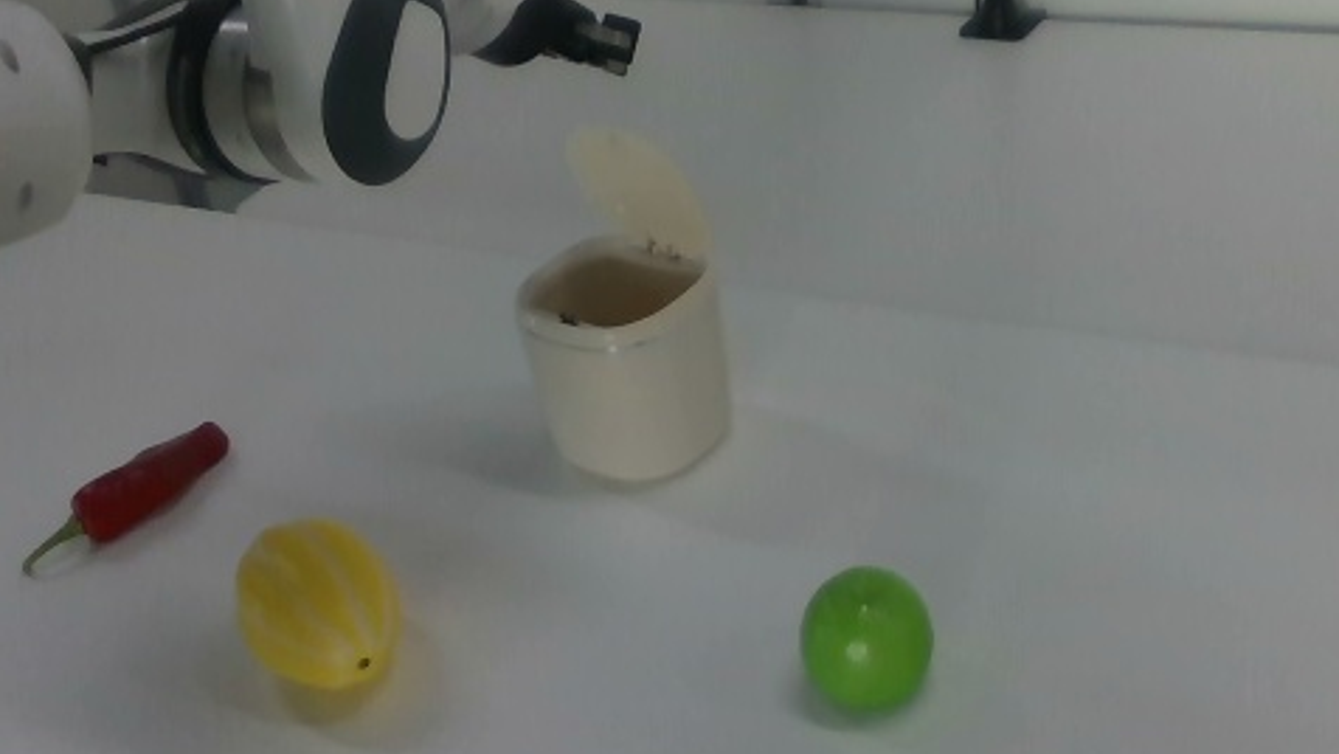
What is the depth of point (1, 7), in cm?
68.4
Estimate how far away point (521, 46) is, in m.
1.015
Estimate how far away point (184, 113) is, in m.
0.889
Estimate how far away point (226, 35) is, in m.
0.878
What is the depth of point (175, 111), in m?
0.891
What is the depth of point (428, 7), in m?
0.884
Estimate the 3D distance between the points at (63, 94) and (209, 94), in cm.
19.4
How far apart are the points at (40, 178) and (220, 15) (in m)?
0.237
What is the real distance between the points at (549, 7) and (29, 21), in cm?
37.4
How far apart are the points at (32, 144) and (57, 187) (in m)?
0.025
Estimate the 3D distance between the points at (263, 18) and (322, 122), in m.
0.058
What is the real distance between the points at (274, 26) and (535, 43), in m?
0.206
